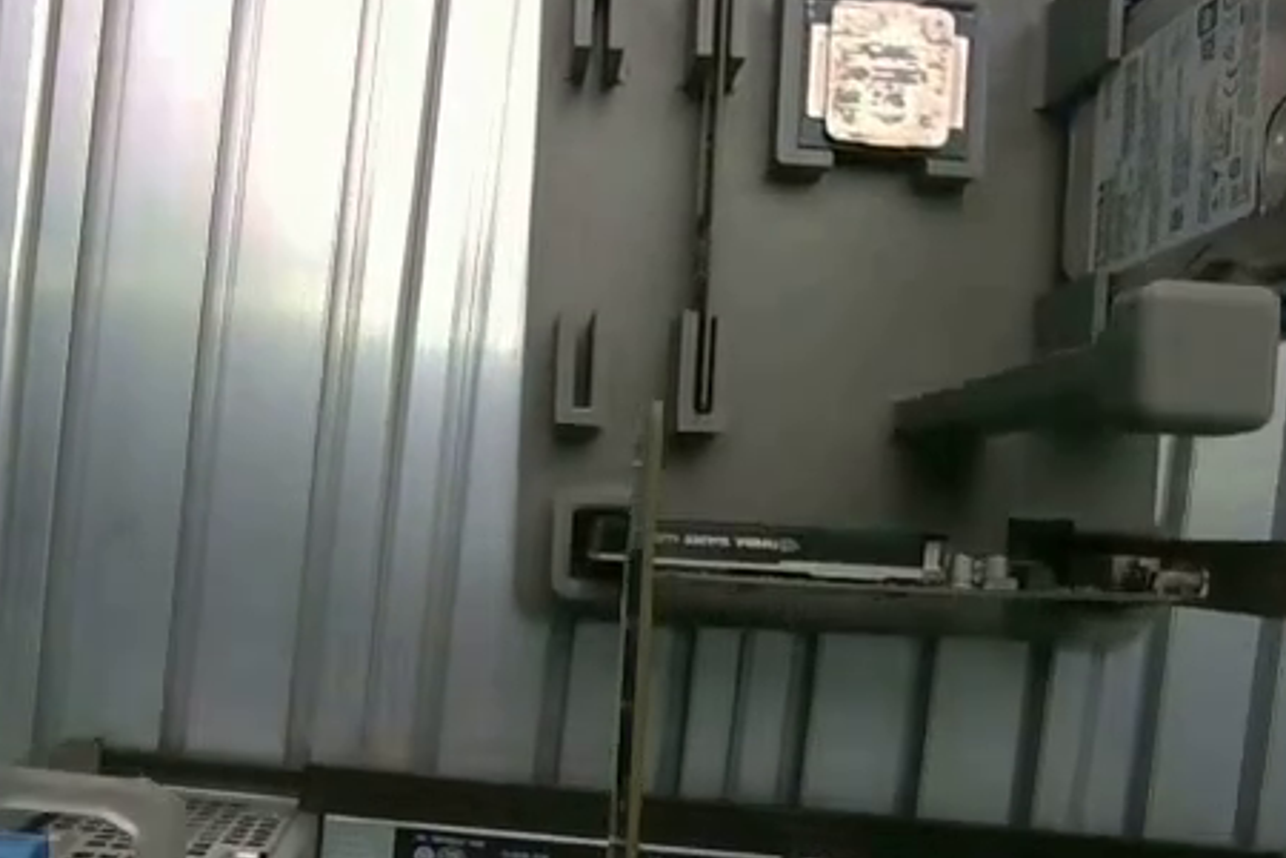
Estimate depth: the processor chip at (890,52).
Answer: 13.4 inches.
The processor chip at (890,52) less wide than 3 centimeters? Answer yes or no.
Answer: No.
